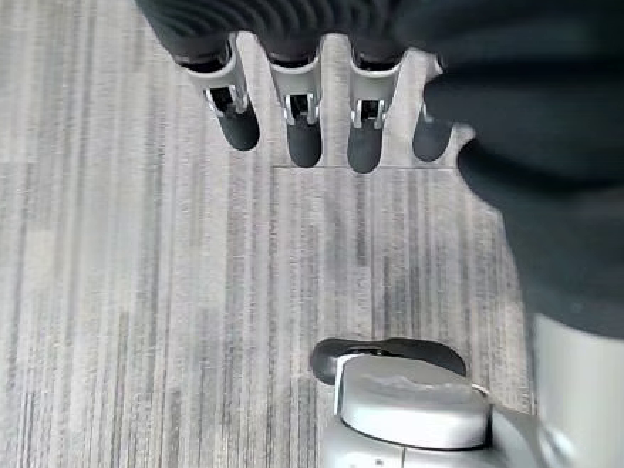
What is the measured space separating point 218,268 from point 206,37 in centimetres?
50.0

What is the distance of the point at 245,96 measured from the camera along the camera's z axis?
0.162 metres

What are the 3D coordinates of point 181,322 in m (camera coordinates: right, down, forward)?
(-0.162, 0.110, 0.573)

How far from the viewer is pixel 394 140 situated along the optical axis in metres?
0.580

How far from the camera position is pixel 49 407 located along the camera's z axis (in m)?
0.578

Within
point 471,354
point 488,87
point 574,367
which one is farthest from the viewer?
point 471,354

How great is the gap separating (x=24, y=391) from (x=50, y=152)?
11.77 inches

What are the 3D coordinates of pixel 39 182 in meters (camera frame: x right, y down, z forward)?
(-0.346, -0.066, 0.596)

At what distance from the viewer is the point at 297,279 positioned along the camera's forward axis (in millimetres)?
562

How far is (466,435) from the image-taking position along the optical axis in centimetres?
21.8

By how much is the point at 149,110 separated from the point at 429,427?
0.527 metres

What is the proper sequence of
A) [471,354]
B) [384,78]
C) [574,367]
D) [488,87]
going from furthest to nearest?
1. [471,354]
2. [384,78]
3. [574,367]
4. [488,87]

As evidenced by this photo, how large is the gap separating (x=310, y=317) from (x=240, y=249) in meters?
0.123

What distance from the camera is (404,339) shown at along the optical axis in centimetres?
54.1

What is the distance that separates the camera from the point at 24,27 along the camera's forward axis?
2.010 feet

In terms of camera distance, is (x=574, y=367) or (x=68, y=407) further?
(x=68, y=407)

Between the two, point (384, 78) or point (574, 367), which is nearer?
point (574, 367)

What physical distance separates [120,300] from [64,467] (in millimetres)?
208

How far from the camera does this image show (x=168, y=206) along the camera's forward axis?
0.580 m

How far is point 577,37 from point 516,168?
0.018 meters

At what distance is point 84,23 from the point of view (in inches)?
23.99

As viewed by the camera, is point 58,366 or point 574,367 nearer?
point 574,367

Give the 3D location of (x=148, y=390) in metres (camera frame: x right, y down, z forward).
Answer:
(-0.199, 0.192, 0.570)
